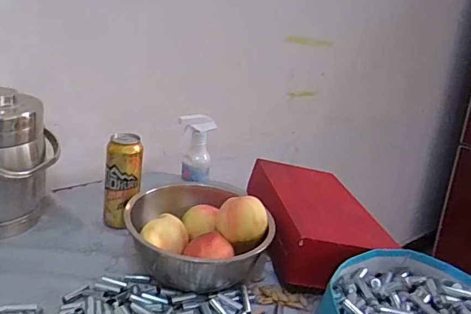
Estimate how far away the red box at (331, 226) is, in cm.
77.9
